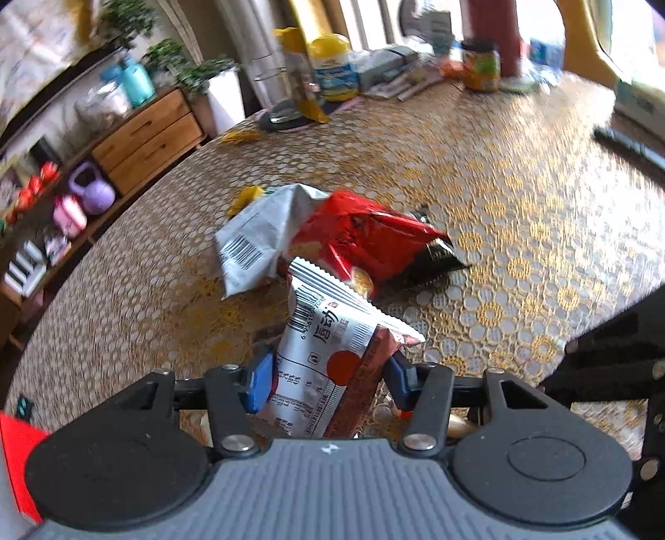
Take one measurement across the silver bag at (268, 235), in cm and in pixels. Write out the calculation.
Physical span ~ 10.5 cm
Edges: (221, 274), (323, 191)
Span in pixels = sqrt((323 - 221)**2 + (274 - 191)**2) = 132 px
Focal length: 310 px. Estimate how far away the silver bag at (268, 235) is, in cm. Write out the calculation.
Distance = focal length * physical span / span in pixels = 310 * 10.5 / 132 = 24.7 cm
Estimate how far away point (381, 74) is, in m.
0.437
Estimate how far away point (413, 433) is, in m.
0.062
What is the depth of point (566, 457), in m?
0.042
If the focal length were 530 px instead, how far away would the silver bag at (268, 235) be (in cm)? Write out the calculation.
Distance = focal length * physical span / span in pixels = 530 * 10.5 / 132 = 42.2 cm
